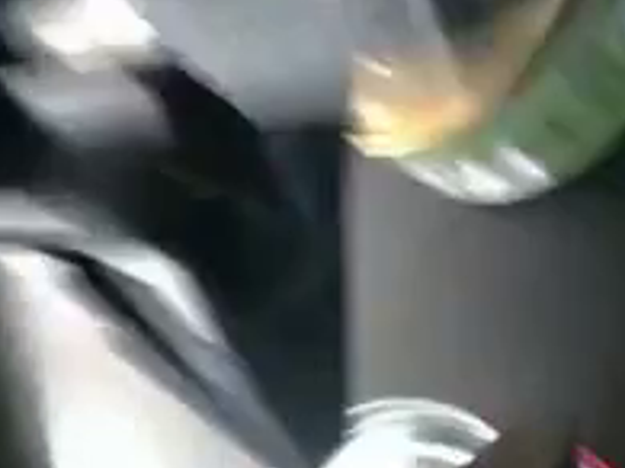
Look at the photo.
how far away is pixel (x=258, y=411) from the camera in this shot
Tell me briefly. About 153 mm from the camera.
How far does pixel (x=552, y=174) sit from pixel (x=597, y=11)? Tell me briefly. They're about 33 mm apart.
depth from camera for pixel (x=315, y=286)
Tell me briefly. About 154 mm from the camera.
Give me the depth of pixel (x=620, y=322). Tell me briefly. 183 mm from the camera.
I'd like the distance from the camera to pixel (x=597, y=11). Tell me briefly. The camera is 181 mm from pixel (x=597, y=11).
If you measured from the camera, would pixel (x=540, y=97) or pixel (x=427, y=306) be closer? Tell me briefly. That's pixel (x=540, y=97).
